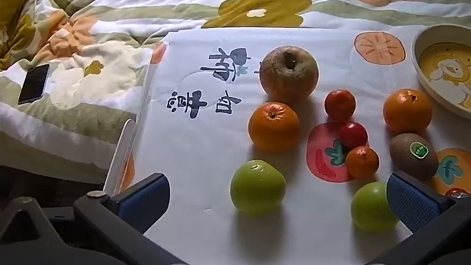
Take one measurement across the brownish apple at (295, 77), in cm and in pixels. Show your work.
Real size ≈ 7.3 cm
Edges: (260, 66), (317, 84)
Size in the image = sqrt((317 - 260)^2 + (84 - 66)^2) = 60 px
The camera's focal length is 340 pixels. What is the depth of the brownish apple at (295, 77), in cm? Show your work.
Distance from the camera = focal length * real size / size in the image = 340 * 7.3 / 60 = 41.4 cm
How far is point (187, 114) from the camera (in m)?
0.429
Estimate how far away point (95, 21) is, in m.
0.915
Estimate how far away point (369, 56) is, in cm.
49.7
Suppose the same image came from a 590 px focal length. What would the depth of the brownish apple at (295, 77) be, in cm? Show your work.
Distance from the camera = focal length * real size / size in the image = 590 * 7.3 / 60 = 71.8 cm
